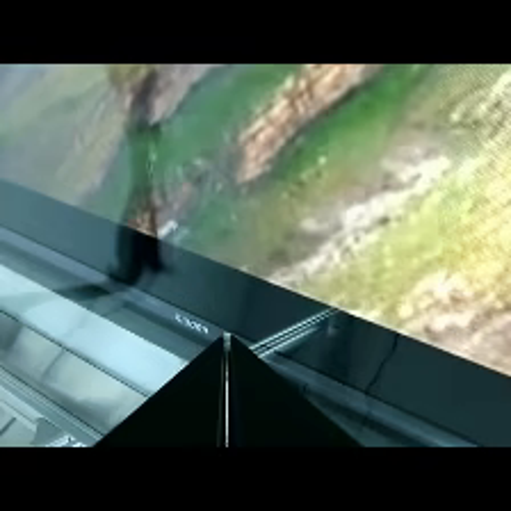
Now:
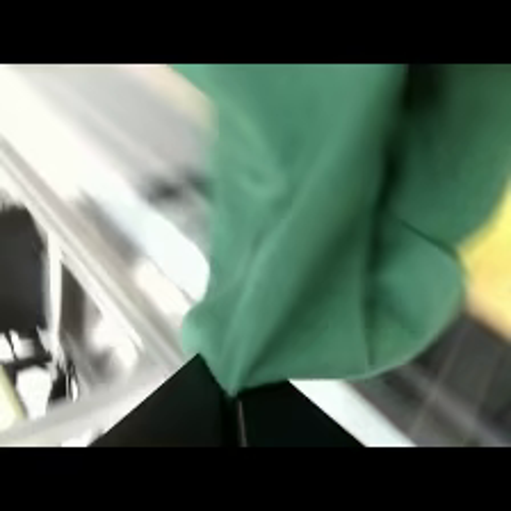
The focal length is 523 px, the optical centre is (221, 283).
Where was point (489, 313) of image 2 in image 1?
[354, 309]
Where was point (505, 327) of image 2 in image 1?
[366, 317]
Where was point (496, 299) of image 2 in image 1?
[357, 297]
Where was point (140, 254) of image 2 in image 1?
[26, 328]
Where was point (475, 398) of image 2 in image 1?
[354, 380]
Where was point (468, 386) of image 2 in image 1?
[347, 372]
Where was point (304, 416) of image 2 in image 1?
on the gripper
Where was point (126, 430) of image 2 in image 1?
on the gripper
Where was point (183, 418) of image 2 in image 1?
on the gripper
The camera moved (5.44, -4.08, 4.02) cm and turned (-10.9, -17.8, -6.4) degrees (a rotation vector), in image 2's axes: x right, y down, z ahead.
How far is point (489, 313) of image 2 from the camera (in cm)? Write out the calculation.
Match in image 1: (354, 309)
Lens distortion: small
Corrected for the turn = (354, 309) rotated by (10.9, 17.8, 6.4) degrees = (552, 232)
Parallax in y = 232 - 313 = -81 px
Pixels from centre = 232 - 283 = -51 px
Depth = (focal length * move down - pixels from centre * move ahead) / parallax = (523 * (-4.08) - (-51) * 4.02) / (-81) = (-2133.84 - (-205.02)) / (-81) = -1928.82 / (-81) = 23.8 cm
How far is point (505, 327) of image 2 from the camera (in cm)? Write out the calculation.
Match in image 1: (366, 317)
Lens distortion: small
Corrected for the turn = (366, 317) rotated by (10.9, 17.8, 6.4) degrees = (566, 243)
Parallax in y = 243 - 327 = -84 px
Pixels from centre = 243 - 283 = -40 px
Depth = (focal length * move down - pixels from centre * move ahead) / parallax = (523 * (-4.08) - (-40) * 4.02) / (-84) = (-2133.84 - (-160.8)) / (-84) = -1973.04 / (-84) = 23.5 cm
